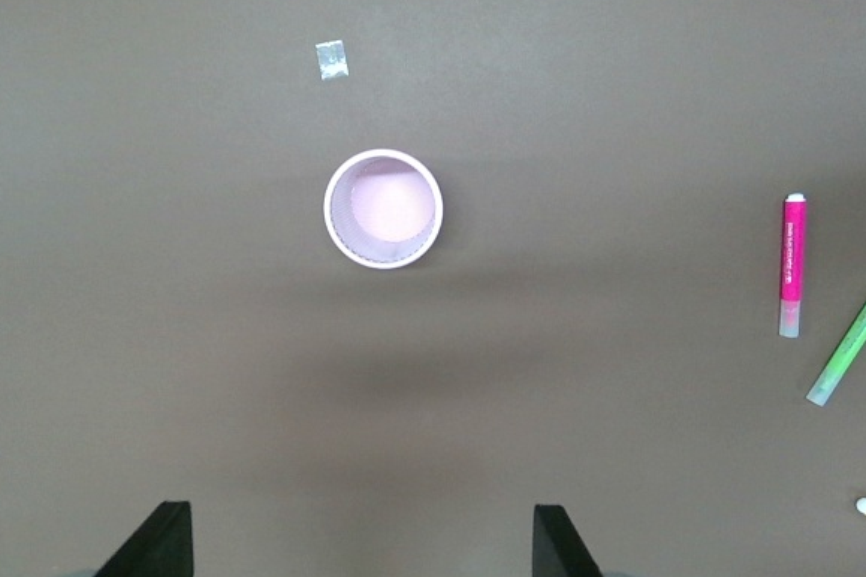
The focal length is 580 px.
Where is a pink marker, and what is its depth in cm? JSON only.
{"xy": [793, 227], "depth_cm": 51.3}
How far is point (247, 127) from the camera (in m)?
0.520
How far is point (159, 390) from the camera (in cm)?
59.0
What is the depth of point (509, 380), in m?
0.568
